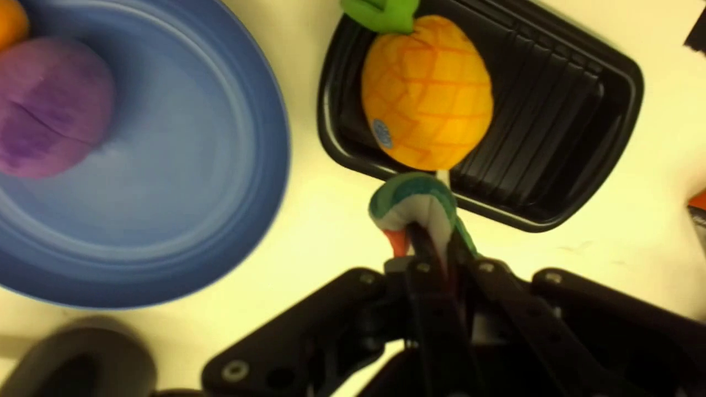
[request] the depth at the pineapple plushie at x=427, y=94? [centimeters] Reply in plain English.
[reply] The distance from the camera to the pineapple plushie at x=427, y=94 is 23.7 cm.
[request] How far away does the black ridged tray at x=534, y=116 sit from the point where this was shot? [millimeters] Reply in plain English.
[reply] The black ridged tray at x=534, y=116 sits 337 mm from the camera.
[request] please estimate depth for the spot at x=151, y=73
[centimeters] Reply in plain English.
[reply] The distance from the camera to the spot at x=151, y=73 is 27.9 cm.
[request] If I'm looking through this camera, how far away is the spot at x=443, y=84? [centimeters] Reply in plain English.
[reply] The distance between the lens and the spot at x=443, y=84 is 23.5 cm.
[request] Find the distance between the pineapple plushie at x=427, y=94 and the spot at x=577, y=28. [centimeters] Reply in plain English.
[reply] Measured in 3D, the distance from the pineapple plushie at x=427, y=94 to the spot at x=577, y=28 is 15.0 cm.
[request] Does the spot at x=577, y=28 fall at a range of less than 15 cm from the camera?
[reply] no
